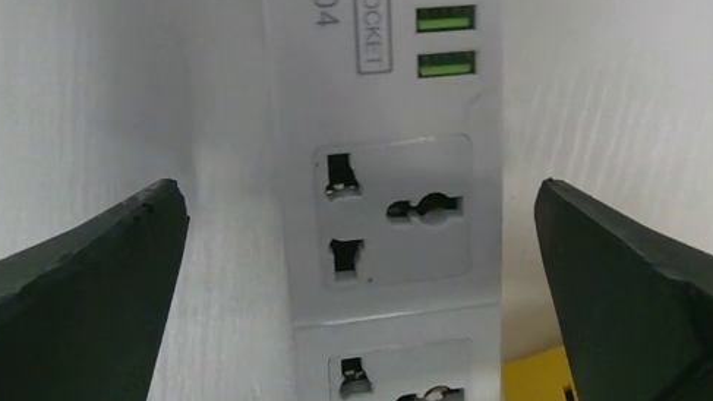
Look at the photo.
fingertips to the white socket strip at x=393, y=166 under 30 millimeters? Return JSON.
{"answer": true}

